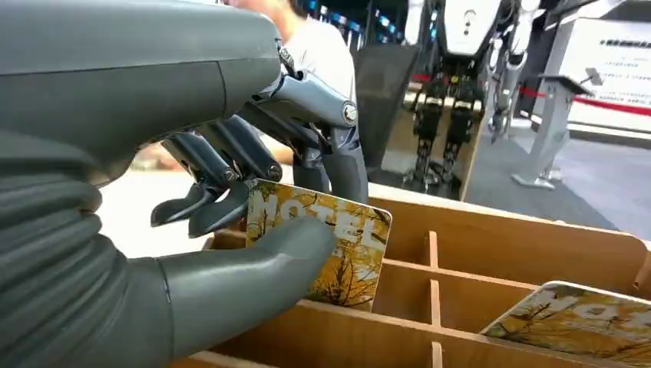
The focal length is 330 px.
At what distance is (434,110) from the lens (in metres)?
2.099

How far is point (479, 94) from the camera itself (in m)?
2.150

